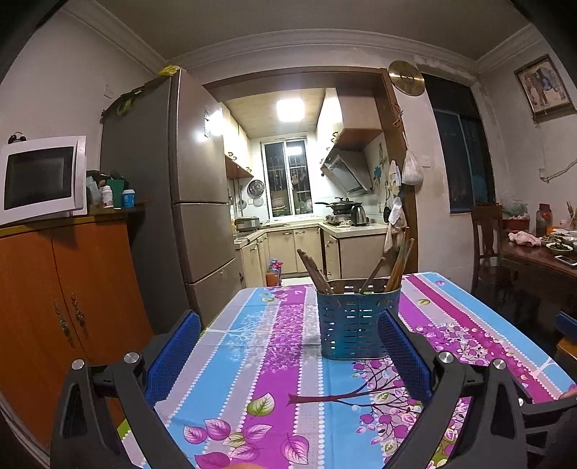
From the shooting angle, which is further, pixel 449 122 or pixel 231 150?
pixel 231 150

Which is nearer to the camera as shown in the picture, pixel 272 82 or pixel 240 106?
pixel 272 82

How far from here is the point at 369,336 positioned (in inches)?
14.09

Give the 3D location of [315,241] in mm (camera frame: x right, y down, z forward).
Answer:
(401, -65, 3237)

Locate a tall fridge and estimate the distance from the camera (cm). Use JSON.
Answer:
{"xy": [188, 202], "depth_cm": 90.4}

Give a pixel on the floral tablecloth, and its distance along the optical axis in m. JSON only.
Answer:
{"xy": [274, 361], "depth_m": 0.405}

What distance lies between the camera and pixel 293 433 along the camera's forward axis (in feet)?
0.741

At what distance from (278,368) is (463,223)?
75.36 inches

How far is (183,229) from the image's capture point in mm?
866

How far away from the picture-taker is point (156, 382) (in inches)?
2.41

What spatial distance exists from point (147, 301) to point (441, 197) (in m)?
2.100

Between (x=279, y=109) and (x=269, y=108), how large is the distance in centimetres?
13.1

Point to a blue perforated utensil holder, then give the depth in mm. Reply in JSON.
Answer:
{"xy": [357, 323], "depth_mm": 358}

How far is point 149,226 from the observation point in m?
0.884

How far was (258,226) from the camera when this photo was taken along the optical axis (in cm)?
330.4

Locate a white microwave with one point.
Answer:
[40,180]

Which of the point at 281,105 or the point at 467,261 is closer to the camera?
the point at 467,261

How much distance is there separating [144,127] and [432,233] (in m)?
2.011

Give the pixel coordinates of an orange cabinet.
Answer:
(65, 307)

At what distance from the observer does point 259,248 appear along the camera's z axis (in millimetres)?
2605

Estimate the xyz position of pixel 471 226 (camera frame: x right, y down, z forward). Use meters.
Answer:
(1.627, -0.167, 1.457)

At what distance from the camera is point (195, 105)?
0.925 metres
